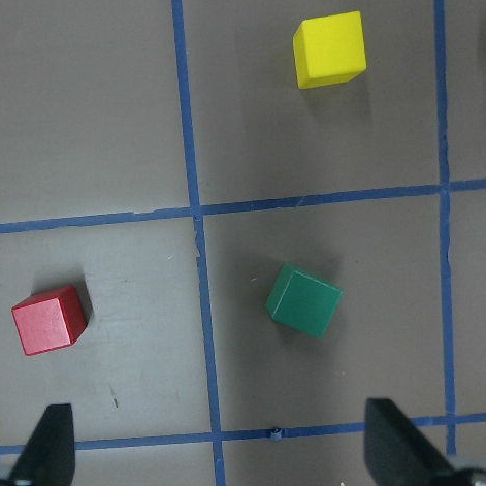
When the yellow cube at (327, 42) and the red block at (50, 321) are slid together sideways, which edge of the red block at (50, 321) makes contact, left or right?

Right

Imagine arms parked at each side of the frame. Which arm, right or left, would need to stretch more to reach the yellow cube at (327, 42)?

Left

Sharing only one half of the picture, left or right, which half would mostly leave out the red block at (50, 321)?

Right

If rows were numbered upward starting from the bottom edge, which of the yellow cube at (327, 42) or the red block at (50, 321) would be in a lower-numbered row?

The red block

